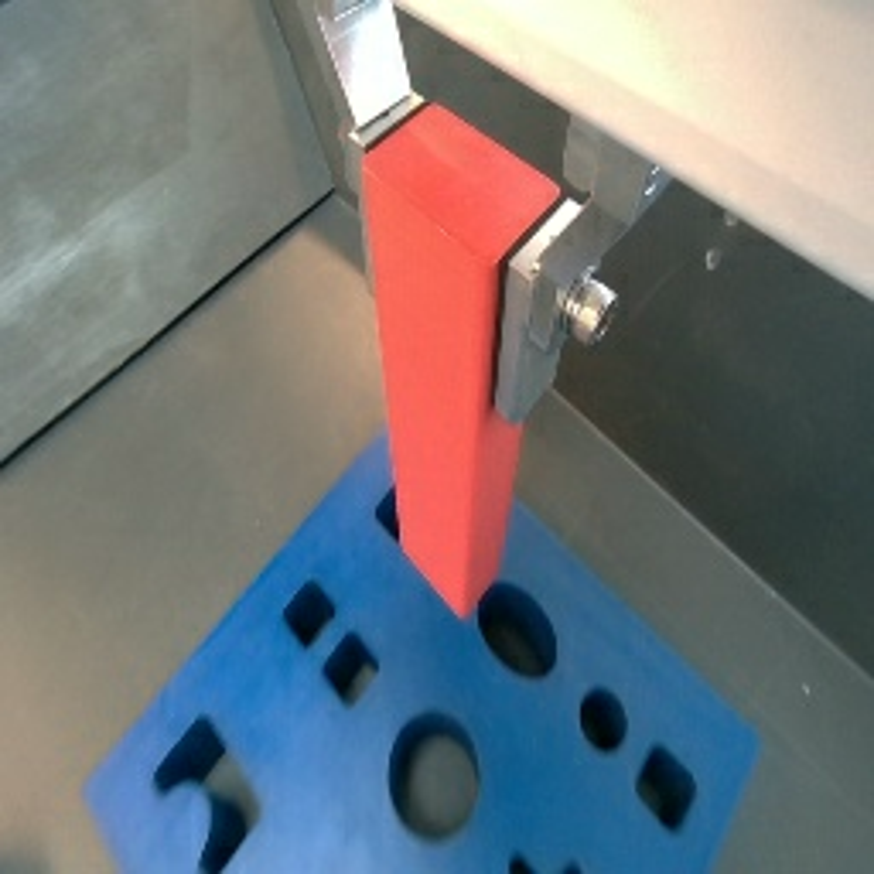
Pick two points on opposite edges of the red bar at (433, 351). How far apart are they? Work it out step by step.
Physical size ≈ 13.8 cm
Edges: (404, 549), (468, 127)
Size in pixels = √((468 − 404)² + (549 − 127)²) = 427 px
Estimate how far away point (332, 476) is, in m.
0.37
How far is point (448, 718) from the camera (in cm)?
26.2
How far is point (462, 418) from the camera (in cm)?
14.0
